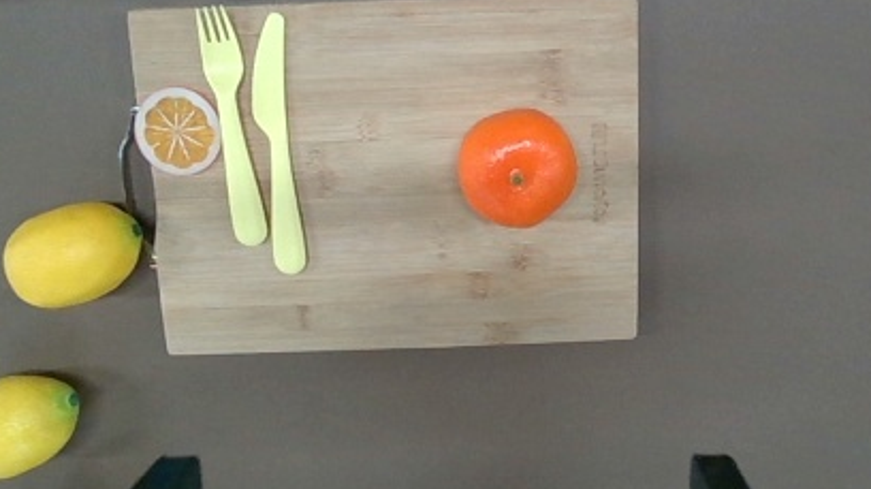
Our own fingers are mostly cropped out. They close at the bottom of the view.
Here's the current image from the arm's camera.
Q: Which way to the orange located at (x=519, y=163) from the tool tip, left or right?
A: With the gripper as reference, the orange located at (x=519, y=163) sits to the right.
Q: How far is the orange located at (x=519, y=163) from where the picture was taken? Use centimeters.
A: The distance between the camera and the orange located at (x=519, y=163) comes out to 49.6 cm.
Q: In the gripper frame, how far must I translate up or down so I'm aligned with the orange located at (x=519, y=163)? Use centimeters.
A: In the wrist view, the vertical jog that puts the tool tip in line with the orange located at (x=519, y=163) is 3.1 cm up.
